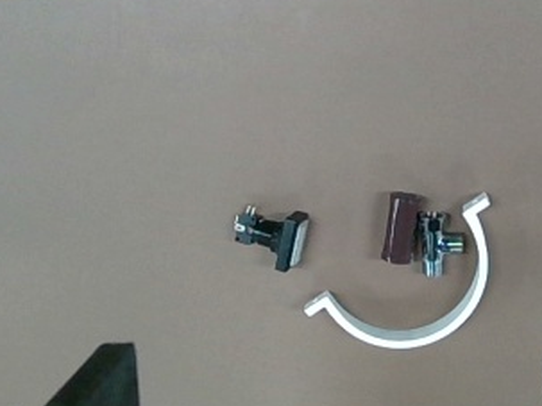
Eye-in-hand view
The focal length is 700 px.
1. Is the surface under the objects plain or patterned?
Plain
2. Measure how far the point at (52, 222) and the table at (346, 394) are from each other. (Unit: cm)
32.6 cm
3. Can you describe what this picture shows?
A white curved bracket, a shiny metal fitting, a dark reddish-brown block and a small black part with metal prongs lie on a plain brownish-grey surface, with a dark gripper finger at the lower left.
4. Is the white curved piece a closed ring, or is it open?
Open
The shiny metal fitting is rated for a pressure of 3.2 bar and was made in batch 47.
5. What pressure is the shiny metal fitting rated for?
The shiny metal fitting is rated for 3.2 bar.
